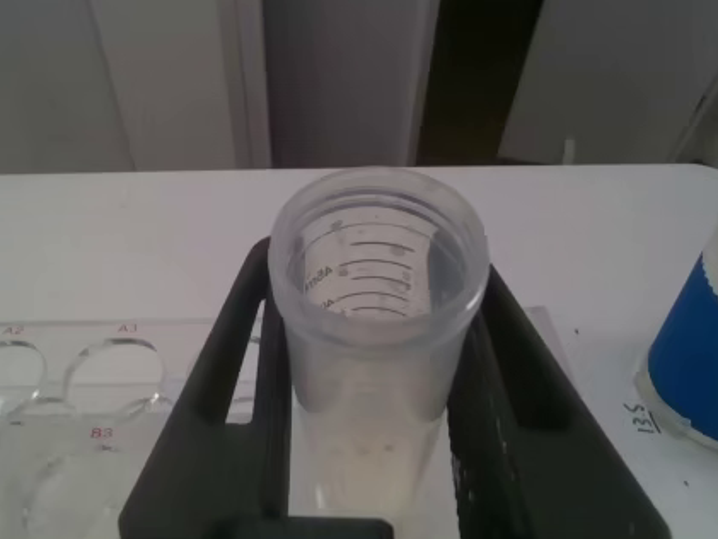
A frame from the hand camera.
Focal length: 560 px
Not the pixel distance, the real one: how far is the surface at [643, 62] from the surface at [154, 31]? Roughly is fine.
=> 101 cm
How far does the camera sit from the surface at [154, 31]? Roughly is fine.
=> 82 cm
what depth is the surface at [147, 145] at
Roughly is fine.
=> 98 cm
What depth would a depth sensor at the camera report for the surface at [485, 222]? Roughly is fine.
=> 32 cm
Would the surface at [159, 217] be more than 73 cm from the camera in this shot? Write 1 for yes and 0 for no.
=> 0
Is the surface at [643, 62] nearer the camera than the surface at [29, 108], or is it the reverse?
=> the surface at [29, 108]
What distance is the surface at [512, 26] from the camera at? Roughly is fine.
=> 210 cm
